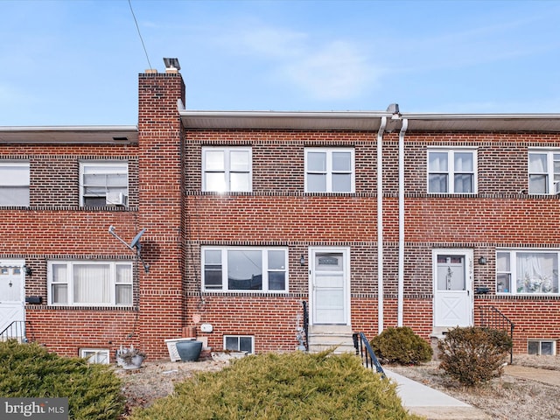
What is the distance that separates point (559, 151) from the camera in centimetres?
1272

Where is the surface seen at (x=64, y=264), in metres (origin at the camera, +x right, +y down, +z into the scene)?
(-5.65, 1.43, 12.62)

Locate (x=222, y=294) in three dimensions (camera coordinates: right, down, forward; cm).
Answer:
(-146, 216, 1230)

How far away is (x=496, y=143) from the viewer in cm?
1263

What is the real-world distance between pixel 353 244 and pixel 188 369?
16.8 ft

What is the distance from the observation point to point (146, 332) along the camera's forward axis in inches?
464

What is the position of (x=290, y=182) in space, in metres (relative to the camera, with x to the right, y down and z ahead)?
(0.28, -0.72, 12.52)

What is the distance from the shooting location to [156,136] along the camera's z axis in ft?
39.6

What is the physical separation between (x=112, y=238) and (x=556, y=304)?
11.6 m

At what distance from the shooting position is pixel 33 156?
12805 mm

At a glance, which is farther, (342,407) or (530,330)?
(530,330)

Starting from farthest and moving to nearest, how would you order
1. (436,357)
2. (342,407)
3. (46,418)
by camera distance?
(436,357)
(46,418)
(342,407)

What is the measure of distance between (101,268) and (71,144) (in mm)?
3366

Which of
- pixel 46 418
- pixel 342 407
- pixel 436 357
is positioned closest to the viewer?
pixel 342 407

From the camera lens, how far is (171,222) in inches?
471

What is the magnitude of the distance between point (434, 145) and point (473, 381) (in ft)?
21.7

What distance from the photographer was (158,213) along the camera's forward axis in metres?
12.0

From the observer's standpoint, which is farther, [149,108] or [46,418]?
[149,108]

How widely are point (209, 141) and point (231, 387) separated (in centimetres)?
897

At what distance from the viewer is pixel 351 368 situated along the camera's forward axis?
456cm

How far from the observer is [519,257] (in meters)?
12.6

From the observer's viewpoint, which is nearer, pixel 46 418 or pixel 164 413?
pixel 164 413

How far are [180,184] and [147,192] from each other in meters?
0.85
